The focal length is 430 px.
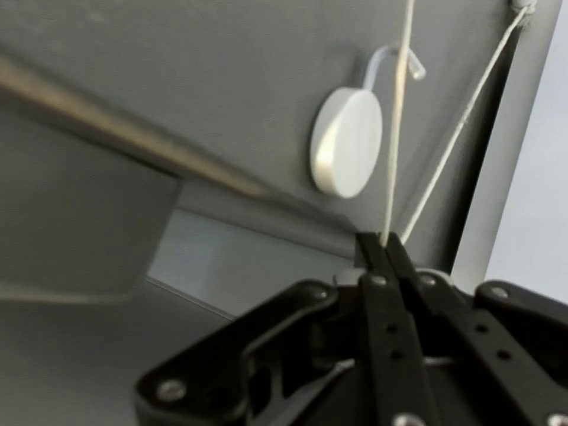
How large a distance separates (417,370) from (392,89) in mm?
113

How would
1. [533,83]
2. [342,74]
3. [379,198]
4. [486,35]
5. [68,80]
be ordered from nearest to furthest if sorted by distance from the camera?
[68,80] → [342,74] → [379,198] → [486,35] → [533,83]

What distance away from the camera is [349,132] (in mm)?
130

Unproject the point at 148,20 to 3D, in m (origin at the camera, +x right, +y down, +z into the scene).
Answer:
(-0.024, -0.034, 0.077)

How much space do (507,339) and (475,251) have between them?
0.196 meters

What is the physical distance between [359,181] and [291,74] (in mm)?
45

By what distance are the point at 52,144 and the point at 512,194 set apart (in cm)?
26.3

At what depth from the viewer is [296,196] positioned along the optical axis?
12.8 cm

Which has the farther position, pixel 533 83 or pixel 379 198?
pixel 533 83

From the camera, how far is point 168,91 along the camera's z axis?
84 millimetres

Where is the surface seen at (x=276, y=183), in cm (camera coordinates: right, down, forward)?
(-0.2, -0.8, 11.8)

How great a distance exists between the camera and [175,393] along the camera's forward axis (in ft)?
0.277

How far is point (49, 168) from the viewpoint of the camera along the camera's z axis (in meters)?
0.079

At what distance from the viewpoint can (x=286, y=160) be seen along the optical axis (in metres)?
0.120

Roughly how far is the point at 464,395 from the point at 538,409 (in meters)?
0.016

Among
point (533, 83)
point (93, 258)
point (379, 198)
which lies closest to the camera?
point (93, 258)

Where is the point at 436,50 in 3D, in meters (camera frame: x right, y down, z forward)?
(0.070, -0.075, 0.198)

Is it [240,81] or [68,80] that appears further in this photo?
[240,81]

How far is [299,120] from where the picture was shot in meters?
0.120

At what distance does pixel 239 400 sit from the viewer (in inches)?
3.40

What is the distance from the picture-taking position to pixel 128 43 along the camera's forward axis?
75 millimetres

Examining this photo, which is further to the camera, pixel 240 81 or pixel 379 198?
pixel 379 198

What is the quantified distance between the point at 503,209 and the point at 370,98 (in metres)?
0.175
